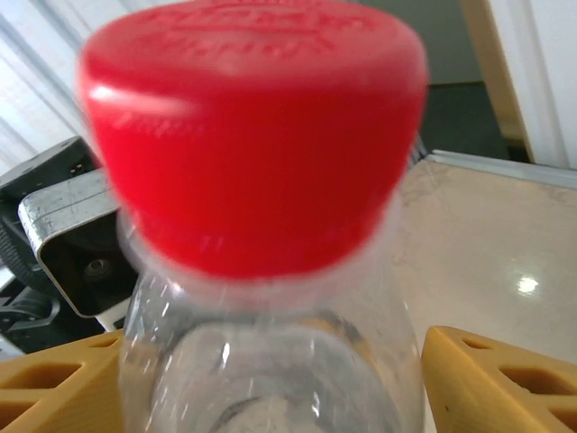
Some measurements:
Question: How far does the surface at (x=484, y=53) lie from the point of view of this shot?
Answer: 632 millimeters or so.

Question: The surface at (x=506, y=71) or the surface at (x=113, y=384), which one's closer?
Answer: The surface at (x=113, y=384) is closer.

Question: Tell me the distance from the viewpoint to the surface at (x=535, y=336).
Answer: Around 418 millimeters.

